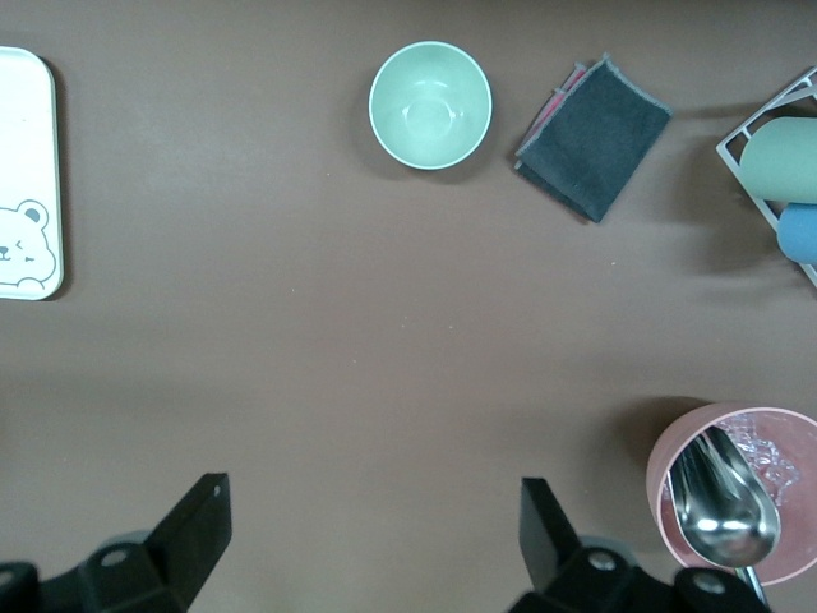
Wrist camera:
Input: How far away from the viewer does the pink bowl at x=781, y=427 sit? I need it in cm.
Output: 53.6
Input: How far away from the viewer does the small pale green bowl at x=429, y=96 sit? I need it in cm.
Output: 52.0
Input: How far away from the viewer does the cream rectangular bear-printed tray at x=29, y=178 sit? I need it in cm.
Output: 54.3
Input: Would a ruler show the small pale green bowl at x=429, y=96 as wider than 6cm? (yes/no)
Output: Yes.
Input: How distant is the small pale green bowl at x=429, y=96 from the cream rectangular bear-printed tray at x=29, y=178? I need it in cm.
Output: 45.0
